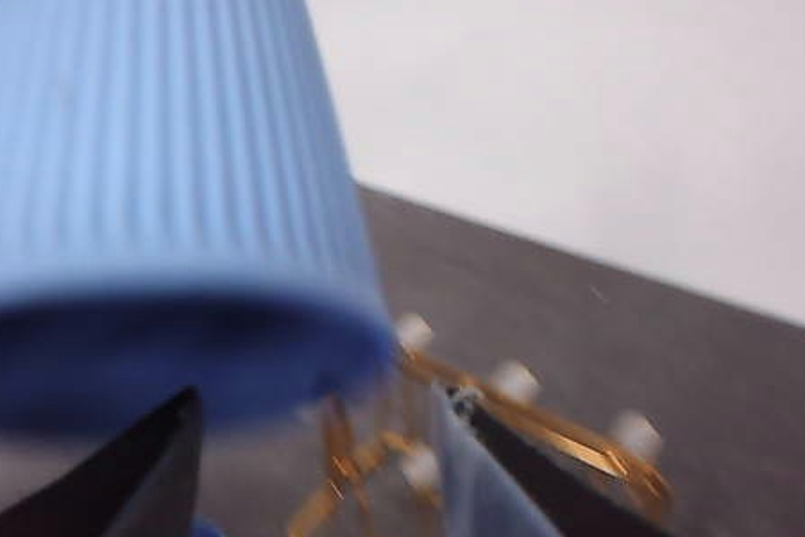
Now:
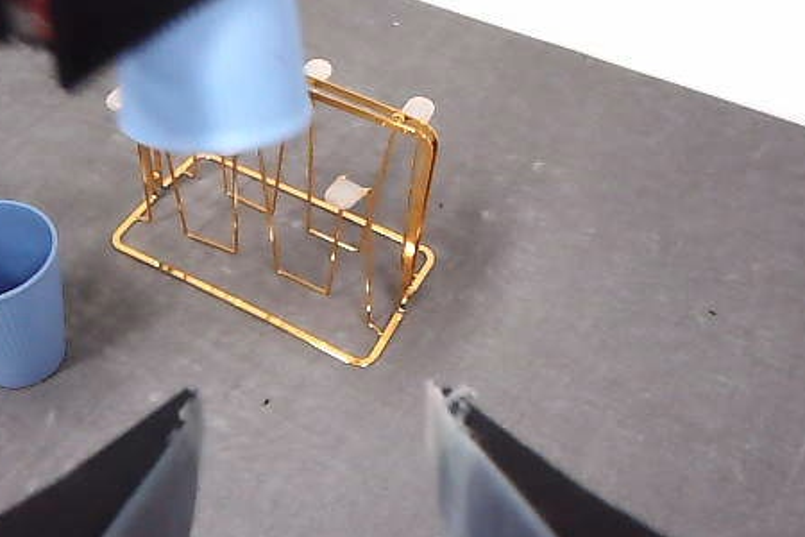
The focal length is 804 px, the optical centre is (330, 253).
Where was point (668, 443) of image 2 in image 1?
out of view
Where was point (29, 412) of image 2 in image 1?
out of view
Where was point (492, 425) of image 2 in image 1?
on the gripper
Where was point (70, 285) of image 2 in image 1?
out of view
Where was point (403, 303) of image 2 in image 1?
out of view
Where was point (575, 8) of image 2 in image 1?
out of view
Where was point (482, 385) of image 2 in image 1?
out of view
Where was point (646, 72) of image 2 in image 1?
out of view
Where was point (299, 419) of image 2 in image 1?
out of view
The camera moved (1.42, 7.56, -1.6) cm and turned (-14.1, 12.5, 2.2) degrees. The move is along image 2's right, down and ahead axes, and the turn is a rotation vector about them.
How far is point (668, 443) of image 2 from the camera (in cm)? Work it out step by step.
Match in image 1: out of view, so can't triangulate
Depth ≈ 53.6 cm
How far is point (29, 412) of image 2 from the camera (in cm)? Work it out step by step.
Match in image 1: out of view, so can't triangulate
Depth ≈ 51.9 cm
